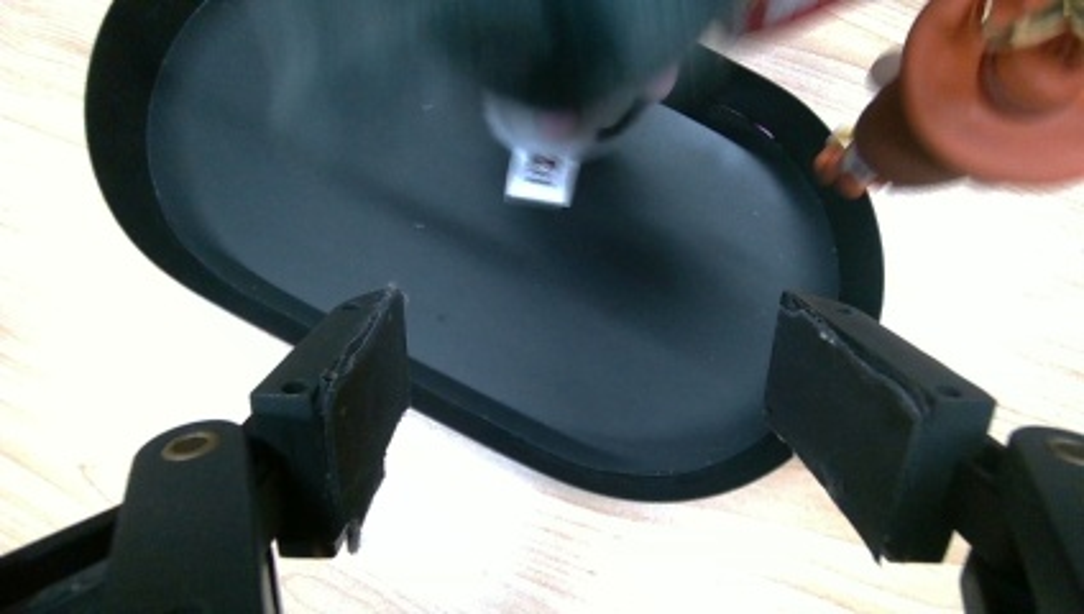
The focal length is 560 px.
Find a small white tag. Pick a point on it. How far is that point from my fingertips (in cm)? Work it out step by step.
Where the fingertips would meet: at (585, 339), depth ≈ 11.2 cm
Small white tag: at (540, 185), depth ≈ 21.8 cm
Forward = object depth - fingertip depth = 21.8 - 11.2 = 10.6 cm
Right of the fingertips ≈ -0.9 cm
Down from the fingertips ≈ -5.4 cm
Distance = sqrt(forward^2 + right^2 + down^2) = sqrt(10.6^2 + (-0.9)^2 + (-5.4)^2) = 11.9 cm
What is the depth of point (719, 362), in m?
0.211
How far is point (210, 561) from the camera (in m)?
0.048
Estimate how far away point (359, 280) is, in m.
0.221
